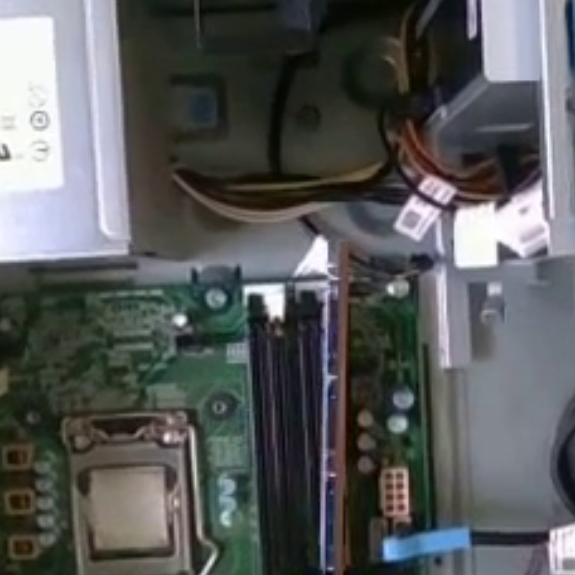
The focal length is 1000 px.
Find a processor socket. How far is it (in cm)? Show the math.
Position in the image: (132, 462)
Opposite edges: (70, 501), (198, 489)
Apparent size = √((198 - 70)² + (501 - 489)²) = 129 px
Actual size ≈ 5.1 cm
Depth = focal length × actual size / apparent size = 1000 × 5.1 / 129 = 39.5 cm
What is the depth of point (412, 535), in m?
0.39
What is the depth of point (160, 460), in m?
0.40
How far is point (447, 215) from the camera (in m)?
0.40
